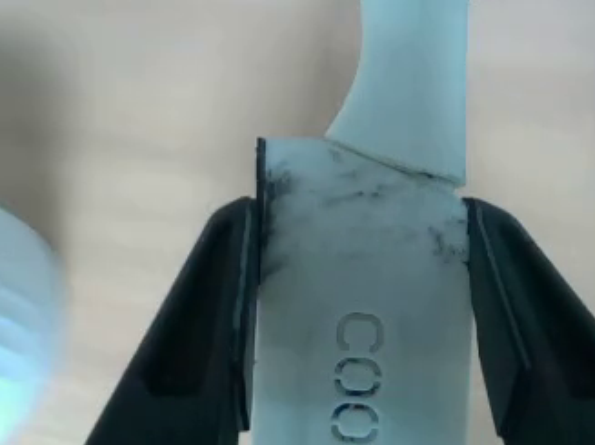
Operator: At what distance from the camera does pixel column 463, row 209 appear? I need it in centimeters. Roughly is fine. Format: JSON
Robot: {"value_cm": 14}
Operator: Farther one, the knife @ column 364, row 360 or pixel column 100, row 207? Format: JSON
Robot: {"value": "pixel column 100, row 207"}
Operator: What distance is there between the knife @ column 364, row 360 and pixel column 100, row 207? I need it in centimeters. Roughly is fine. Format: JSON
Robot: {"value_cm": 29}
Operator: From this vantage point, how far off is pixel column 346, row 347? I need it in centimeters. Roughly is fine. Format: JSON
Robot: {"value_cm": 13}
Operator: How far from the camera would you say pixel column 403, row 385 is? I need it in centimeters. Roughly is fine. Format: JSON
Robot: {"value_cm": 13}
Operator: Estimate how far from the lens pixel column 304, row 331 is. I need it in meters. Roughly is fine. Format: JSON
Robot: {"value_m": 0.13}
